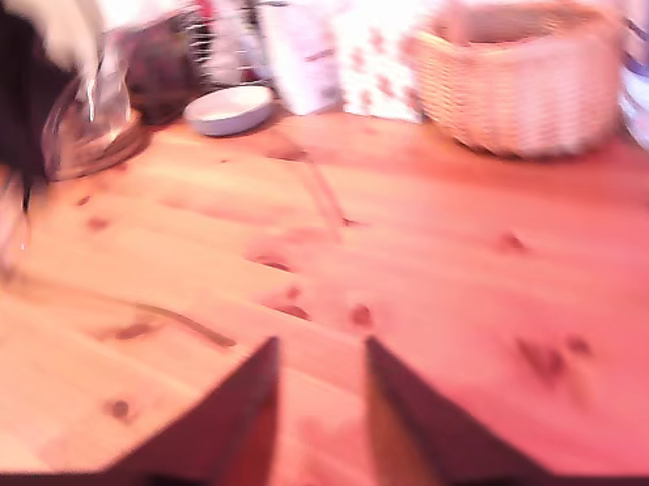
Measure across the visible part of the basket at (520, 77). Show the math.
Actual span ≈ 19.4 cm
Edges: (418, 35), (622, 35)
Apparent span = 622 - 418 = 204 px
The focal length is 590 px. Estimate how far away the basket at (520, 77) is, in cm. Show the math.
Distance from the camera = focal length × actual span / apparent span = 590 × 19.4 / 204 = 56.1 cm
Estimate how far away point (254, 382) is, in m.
0.105
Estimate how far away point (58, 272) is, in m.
0.588
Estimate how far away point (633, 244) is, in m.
0.470
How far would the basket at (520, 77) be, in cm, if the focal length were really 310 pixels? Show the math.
Distance from the camera = focal length × actual span / apparent span = 310 × 19.4 / 204 = 29.5 cm
